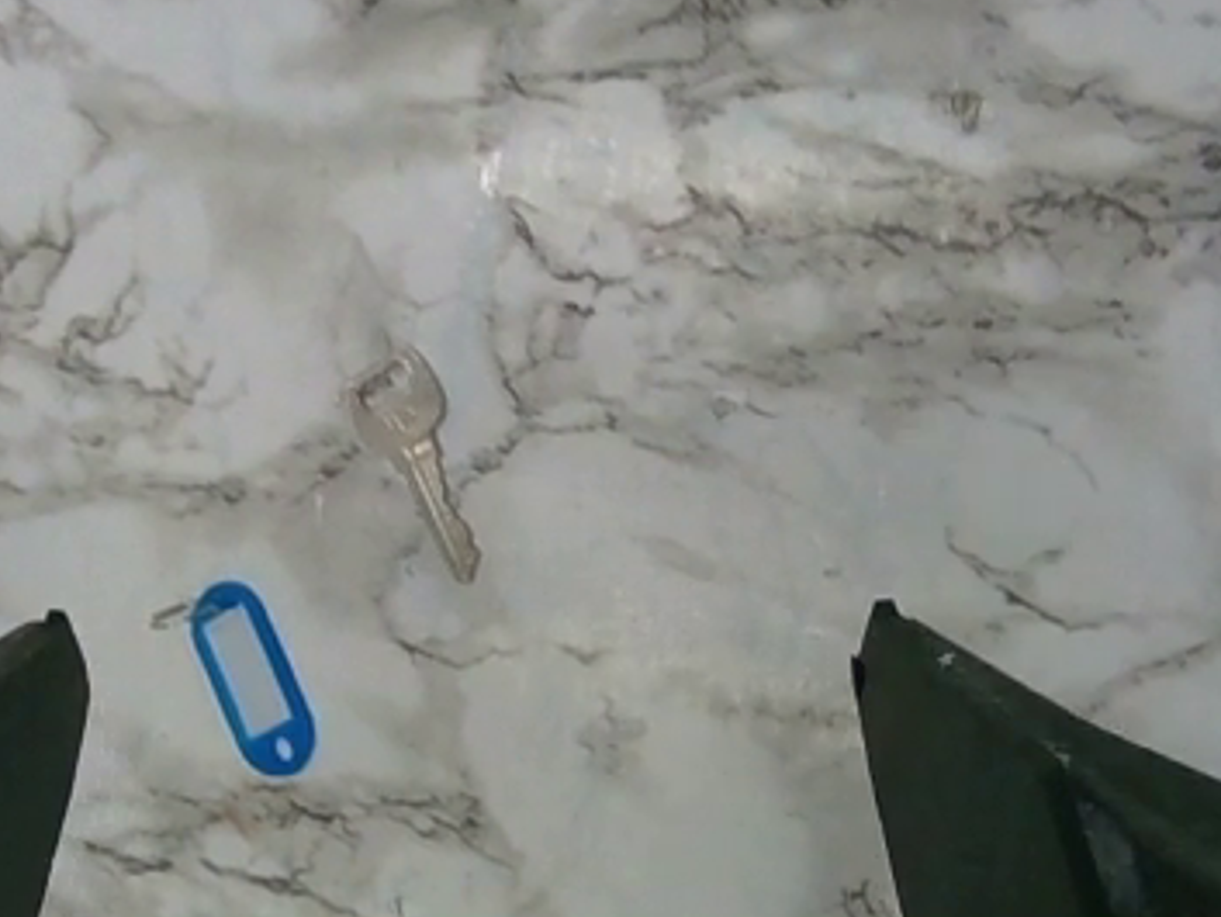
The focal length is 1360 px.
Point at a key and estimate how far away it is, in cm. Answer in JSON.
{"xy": [396, 403], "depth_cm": 30.4}
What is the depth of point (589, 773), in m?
0.288
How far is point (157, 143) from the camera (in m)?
0.332
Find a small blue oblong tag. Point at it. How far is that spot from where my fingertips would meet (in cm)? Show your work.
Where the fingertips would meet: at (469, 658), depth ≈ 14.9 cm
Small blue oblong tag: at (233, 641), depth ≈ 33.2 cm
Forward = object depth - fingertip depth = 33.2 - 14.9 = 18.3 cm
Right of the fingertips ≈ -6.5 cm
Down from the fingertips ≈ 2.0 cm
Total distance = √(forward² + right² + down²) = √(18.3² + (-6.5)² + 2.0²) = 19.5 cm
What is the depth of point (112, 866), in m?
0.358
